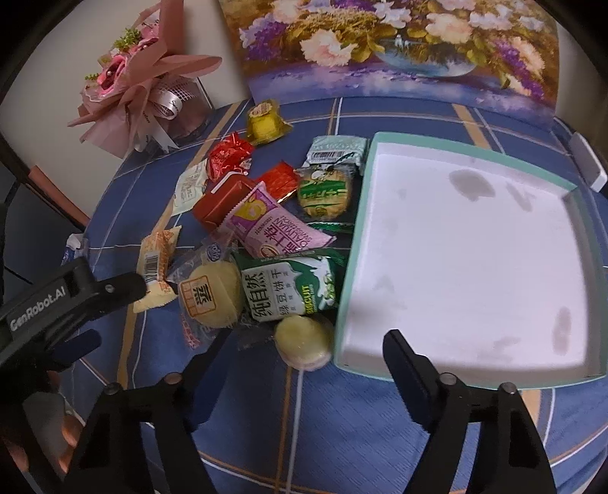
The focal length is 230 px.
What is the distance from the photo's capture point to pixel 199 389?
0.066 m

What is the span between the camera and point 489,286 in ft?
0.507

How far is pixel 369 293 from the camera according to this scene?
18.0cm

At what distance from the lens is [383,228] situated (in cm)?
20.0

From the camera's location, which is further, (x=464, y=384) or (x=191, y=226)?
(x=191, y=226)

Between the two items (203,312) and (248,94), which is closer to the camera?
(203,312)

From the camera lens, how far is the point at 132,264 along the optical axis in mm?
276

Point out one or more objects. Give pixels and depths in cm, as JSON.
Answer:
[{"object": "small pale round snack", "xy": [303, 342], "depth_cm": 14.9}]

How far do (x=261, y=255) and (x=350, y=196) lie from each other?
107mm

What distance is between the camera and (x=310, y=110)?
321 mm

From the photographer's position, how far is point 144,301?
0.208 meters

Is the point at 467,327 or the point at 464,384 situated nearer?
the point at 464,384

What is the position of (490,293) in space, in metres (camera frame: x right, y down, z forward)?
(0.154, 0.022, 0.152)

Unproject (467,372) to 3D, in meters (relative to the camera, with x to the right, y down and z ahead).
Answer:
(0.123, 0.081, 0.135)

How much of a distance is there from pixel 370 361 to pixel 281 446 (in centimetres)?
10.1

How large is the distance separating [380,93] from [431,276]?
1.062 feet

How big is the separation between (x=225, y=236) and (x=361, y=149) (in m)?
0.164

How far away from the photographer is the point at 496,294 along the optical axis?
5.91 inches
